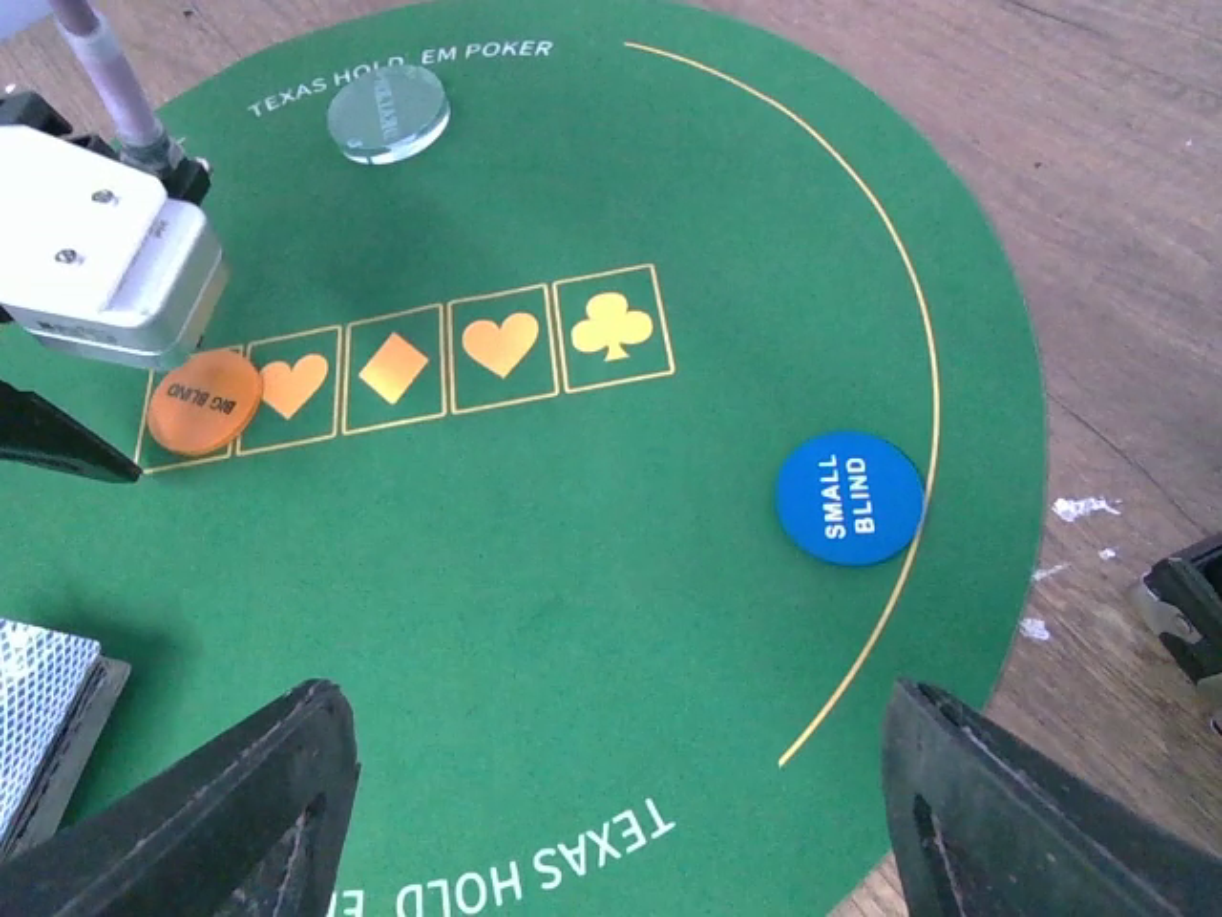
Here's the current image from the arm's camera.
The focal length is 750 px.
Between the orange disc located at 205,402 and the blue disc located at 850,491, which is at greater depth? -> The orange disc is the more distant one.
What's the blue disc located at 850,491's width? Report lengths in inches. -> Around 1.9 inches across.
